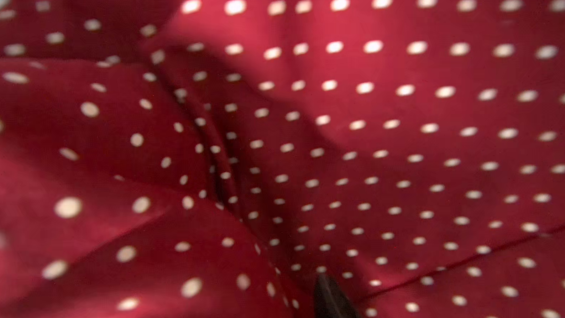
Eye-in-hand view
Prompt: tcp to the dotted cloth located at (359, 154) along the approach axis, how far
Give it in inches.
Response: approximately 1.3 in

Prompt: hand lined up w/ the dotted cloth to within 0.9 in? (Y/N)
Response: N

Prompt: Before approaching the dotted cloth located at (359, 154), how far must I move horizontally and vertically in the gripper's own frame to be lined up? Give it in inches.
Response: right: 1.5 in, up: 1.6 in

